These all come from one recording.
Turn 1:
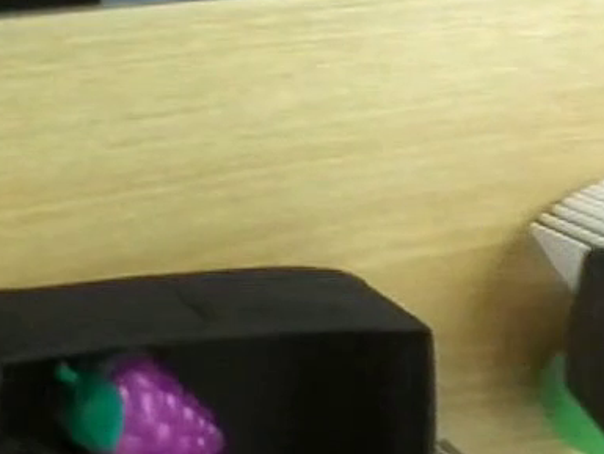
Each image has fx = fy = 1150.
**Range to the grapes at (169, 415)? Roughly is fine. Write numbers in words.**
forty-two centimetres

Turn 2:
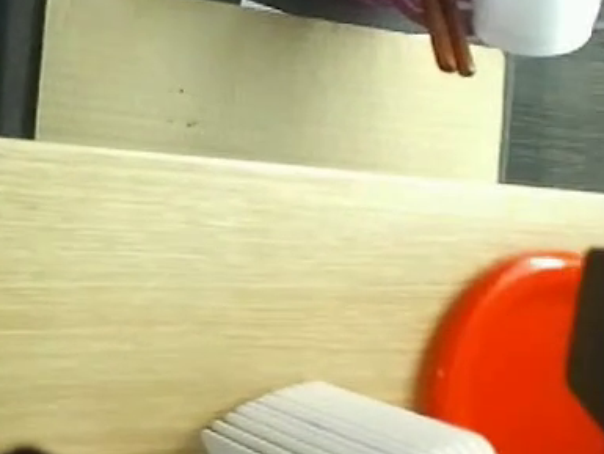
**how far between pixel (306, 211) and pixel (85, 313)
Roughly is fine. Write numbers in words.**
eleven centimetres

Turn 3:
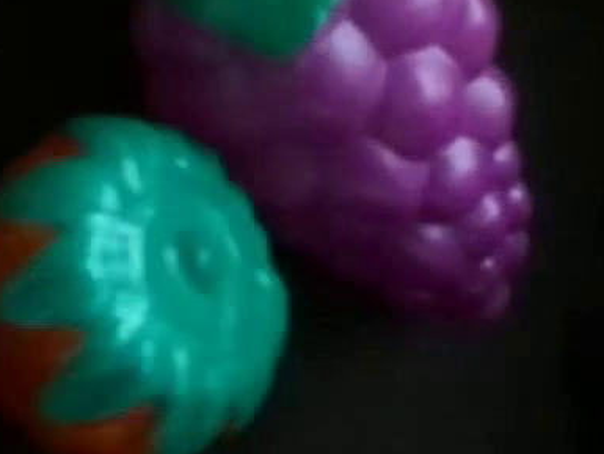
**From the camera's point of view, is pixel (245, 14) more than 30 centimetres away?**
no

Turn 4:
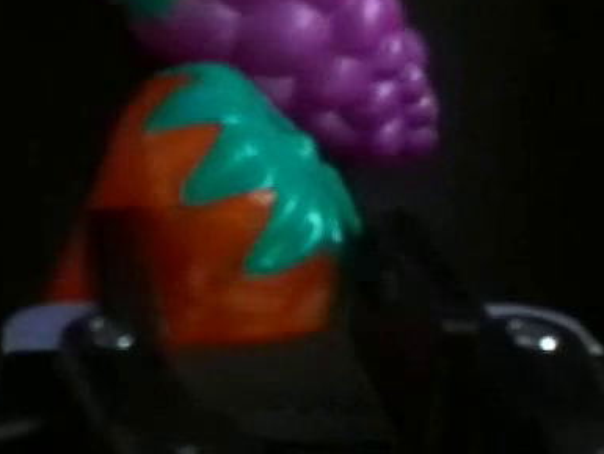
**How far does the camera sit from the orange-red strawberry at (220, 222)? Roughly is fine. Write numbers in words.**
seventeen centimetres

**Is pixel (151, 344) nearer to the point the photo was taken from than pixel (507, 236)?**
yes

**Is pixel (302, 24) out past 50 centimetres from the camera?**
no

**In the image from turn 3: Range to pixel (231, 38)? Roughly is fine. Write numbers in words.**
fifteen centimetres

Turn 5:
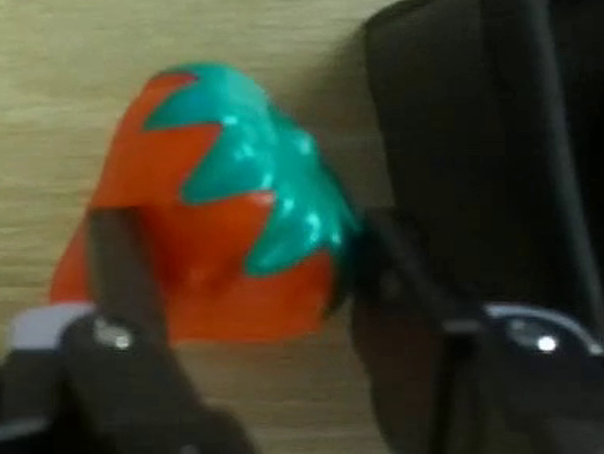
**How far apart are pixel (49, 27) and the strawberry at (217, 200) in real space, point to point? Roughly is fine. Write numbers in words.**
seven centimetres

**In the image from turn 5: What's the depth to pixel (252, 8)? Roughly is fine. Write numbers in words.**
twenty-three centimetres

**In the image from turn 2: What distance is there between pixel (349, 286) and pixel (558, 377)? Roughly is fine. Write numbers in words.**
twelve centimetres

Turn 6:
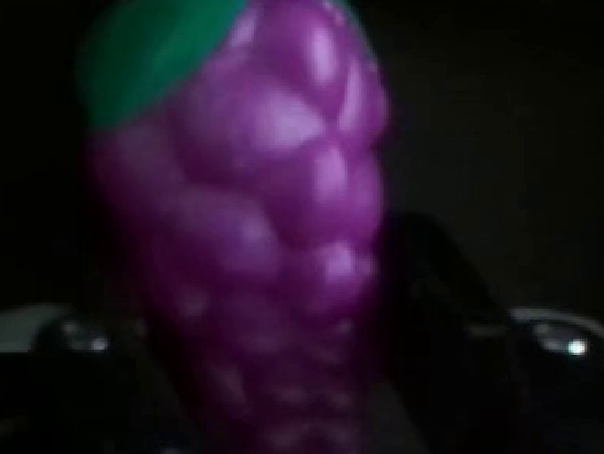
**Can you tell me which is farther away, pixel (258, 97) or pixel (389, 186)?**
pixel (389, 186)

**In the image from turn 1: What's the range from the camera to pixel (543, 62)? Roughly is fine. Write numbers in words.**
fifty-one centimetres

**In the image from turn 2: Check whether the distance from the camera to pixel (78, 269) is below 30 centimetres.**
no

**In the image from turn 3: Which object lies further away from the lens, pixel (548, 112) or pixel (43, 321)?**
pixel (548, 112)

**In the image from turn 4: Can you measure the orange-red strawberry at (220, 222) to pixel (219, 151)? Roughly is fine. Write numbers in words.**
one centimetre

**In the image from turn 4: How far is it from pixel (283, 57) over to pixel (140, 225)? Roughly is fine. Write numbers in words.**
four centimetres

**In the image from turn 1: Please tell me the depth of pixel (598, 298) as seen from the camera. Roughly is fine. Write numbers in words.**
seventeen centimetres

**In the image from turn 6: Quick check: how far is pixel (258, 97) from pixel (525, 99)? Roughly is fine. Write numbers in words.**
eight centimetres

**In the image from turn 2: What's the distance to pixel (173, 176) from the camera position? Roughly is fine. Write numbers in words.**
forty-four centimetres

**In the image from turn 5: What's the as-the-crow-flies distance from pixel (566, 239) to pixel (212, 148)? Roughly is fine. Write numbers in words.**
five centimetres

